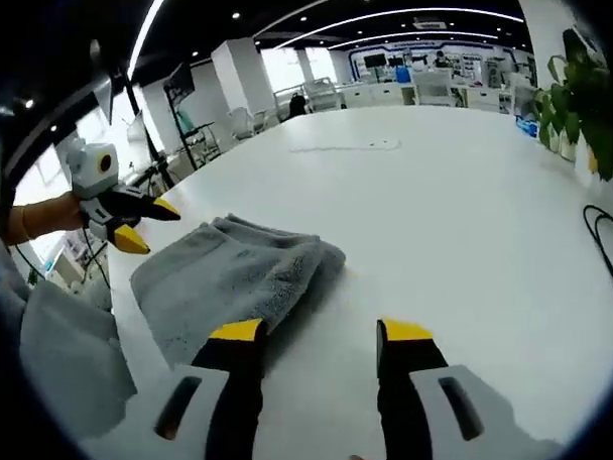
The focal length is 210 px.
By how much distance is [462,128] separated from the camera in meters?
0.418

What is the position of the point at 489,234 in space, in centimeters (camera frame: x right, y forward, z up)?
(19.6, 16.8, -0.6)

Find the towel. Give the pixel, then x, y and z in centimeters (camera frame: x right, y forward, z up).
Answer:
(233, 278), at (-6.5, 17.8, -4.3)

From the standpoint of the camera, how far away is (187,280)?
0.188 m

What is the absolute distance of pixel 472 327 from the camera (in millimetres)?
114

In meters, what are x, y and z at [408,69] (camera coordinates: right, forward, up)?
(1.484, 2.208, 2.373)

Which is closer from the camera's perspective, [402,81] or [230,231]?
[230,231]

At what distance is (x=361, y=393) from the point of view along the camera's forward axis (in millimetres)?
109

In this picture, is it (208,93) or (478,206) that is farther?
(208,93)

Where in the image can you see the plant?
(586, 102)

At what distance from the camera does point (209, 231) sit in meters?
0.245

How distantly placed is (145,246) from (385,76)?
639.0 centimetres

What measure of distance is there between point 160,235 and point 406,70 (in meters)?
3.550

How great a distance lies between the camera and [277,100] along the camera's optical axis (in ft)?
8.934

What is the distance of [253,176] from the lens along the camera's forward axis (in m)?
0.483

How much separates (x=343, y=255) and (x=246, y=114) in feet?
11.923

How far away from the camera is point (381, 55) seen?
388.8 centimetres

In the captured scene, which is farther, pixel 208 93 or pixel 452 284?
pixel 208 93

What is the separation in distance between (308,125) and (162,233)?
2.261 feet
